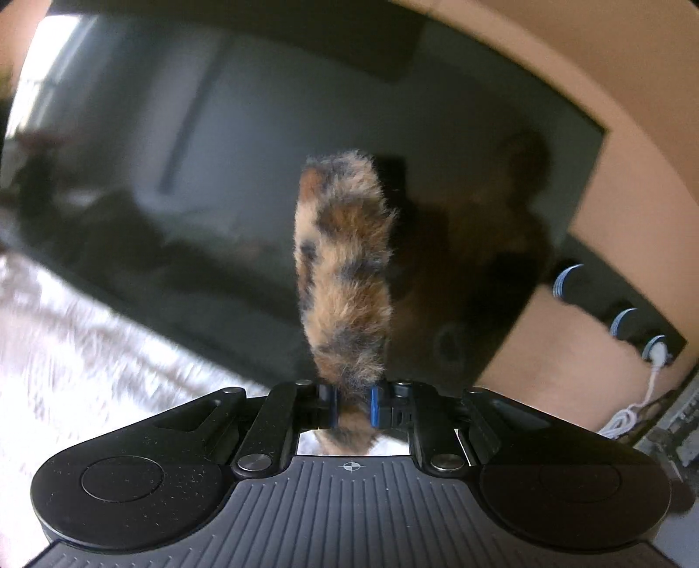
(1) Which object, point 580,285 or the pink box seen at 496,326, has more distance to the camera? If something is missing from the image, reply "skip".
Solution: skip
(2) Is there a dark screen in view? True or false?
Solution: True.
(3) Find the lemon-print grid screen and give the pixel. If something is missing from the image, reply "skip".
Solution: skip
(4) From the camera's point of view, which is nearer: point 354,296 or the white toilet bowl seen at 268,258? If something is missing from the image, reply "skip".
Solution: skip
